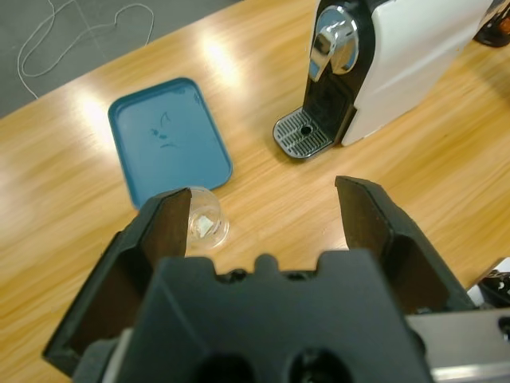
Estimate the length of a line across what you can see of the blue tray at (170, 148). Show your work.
Physical size ~ 17.4 cm
Edges: (119, 156), (216, 127)
Size in the image = sqrt((216 - 119)**2 + (156 - 127)**2) = 101 px
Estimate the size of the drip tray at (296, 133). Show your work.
Physical size ~ 8.2 cm
Edges: (282, 117), (314, 153)
Size in the image = sqrt((314 - 282)**2 + (153 - 117)**2) = 48 px
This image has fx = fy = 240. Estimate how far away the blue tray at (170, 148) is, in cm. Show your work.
Depth = focal length * physical size / size in the image = 240 * 17.4 / 101 = 41.3 cm
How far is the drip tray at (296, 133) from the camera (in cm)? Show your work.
Depth = focal length * physical size / size in the image = 240 * 8.2 / 48 = 41.0 cm
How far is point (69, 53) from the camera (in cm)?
151.3
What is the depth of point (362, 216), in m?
0.098
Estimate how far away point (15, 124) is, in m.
0.436
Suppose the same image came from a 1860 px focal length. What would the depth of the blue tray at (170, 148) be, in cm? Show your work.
Depth = focal length * physical size / size in the image = 1860 * 17.4 / 101 = 320.4 cm
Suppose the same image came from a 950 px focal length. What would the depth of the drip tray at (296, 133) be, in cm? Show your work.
Depth = focal length * physical size / size in the image = 950 * 8.2 / 48 = 162.3 cm
